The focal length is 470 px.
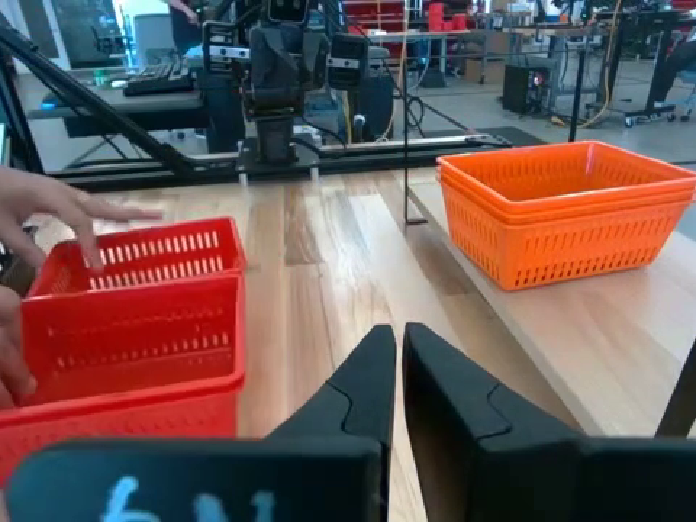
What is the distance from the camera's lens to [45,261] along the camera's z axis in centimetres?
33.8

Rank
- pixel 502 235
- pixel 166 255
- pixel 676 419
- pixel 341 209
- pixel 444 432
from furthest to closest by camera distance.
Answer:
pixel 341 209, pixel 166 255, pixel 502 235, pixel 676 419, pixel 444 432

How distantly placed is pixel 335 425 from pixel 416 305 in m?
0.37

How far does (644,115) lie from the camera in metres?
3.68

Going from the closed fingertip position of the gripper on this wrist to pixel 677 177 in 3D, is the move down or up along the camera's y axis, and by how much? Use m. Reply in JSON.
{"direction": "up", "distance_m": 0.081}

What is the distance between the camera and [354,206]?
2.147 feet

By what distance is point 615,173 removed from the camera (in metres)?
0.41

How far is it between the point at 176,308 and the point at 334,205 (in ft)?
1.19

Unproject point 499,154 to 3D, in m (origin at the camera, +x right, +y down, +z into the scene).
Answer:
(0.135, -0.094, 0.413)

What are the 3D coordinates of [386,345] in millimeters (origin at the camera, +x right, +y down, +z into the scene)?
(7, 16, 90)

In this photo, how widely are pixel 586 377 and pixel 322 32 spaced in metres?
0.49

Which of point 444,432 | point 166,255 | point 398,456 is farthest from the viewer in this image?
point 166,255

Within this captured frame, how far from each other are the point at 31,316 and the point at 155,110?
39.27 inches

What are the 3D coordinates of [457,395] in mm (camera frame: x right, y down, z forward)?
(16, 20, 69)

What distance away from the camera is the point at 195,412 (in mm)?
234

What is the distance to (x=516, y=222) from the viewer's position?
12.20 inches

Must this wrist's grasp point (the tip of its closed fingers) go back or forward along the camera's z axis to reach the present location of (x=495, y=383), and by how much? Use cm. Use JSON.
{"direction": "back", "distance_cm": 3.6}

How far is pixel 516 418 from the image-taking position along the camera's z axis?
0.06 m

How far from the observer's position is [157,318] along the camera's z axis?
0.33 meters

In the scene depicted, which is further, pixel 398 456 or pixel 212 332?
pixel 212 332

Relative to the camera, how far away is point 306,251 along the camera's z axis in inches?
20.97

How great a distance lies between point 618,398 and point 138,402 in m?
0.26

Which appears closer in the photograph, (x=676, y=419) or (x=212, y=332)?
(x=676, y=419)

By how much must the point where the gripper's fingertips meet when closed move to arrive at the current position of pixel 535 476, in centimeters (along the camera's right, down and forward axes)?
(0.6, 0.1, -6.6)

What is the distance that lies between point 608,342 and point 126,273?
0.37 metres

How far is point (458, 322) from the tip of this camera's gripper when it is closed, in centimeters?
30.2

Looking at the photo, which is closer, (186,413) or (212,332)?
(186,413)
